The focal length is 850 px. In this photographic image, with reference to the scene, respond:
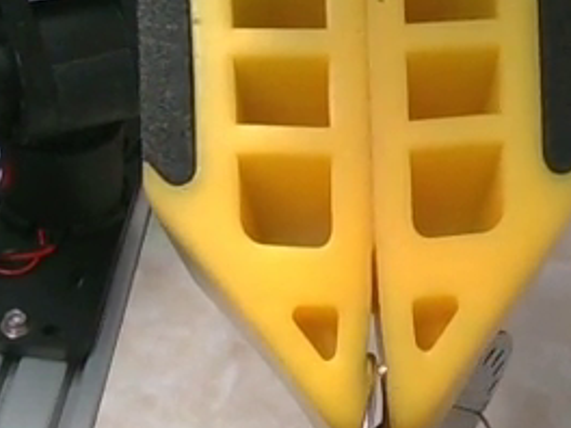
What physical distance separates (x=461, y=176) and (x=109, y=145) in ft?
1.141

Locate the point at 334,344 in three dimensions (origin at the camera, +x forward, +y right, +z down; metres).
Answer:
(0.097, 0.006, 0.015)

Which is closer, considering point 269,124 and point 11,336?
point 269,124

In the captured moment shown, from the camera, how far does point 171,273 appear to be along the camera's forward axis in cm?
46.1

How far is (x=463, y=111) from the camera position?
0.334ft

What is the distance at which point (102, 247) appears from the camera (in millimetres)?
458

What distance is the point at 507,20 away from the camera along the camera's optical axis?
0.094 metres

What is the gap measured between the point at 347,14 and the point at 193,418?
328 mm

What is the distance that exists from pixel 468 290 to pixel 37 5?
0.319m

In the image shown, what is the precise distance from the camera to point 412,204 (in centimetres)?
10.0

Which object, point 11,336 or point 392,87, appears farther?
point 11,336

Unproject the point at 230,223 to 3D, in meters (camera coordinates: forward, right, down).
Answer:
(0.095, -0.006, 0.001)

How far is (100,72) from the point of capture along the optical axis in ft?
1.255

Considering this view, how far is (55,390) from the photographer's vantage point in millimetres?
403

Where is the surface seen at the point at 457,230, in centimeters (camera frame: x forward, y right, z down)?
(10.7, 2.2, 0.2)

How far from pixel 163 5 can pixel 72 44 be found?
11.52 inches

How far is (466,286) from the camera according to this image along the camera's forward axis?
9.4 centimetres

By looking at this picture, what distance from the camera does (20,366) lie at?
411 millimetres

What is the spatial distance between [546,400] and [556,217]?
1.191 ft

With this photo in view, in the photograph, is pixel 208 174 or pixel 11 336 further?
pixel 11 336

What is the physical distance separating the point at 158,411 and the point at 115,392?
0.023 m
